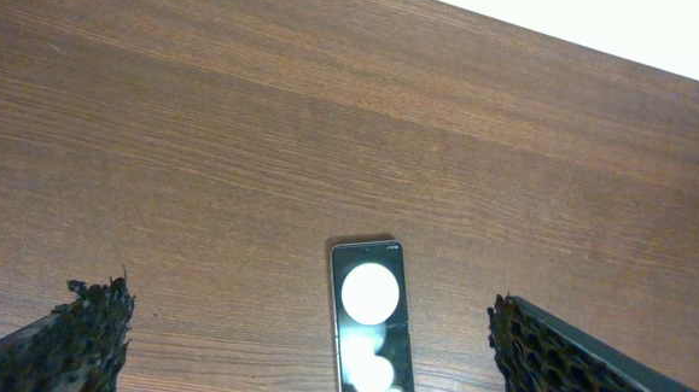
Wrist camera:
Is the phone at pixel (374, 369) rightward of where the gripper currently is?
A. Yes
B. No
A.

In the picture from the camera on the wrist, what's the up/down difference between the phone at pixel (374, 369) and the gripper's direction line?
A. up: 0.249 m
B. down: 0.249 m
B.

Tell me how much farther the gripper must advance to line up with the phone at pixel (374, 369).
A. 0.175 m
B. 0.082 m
A.

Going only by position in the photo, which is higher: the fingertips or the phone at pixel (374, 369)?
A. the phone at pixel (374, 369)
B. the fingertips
B.

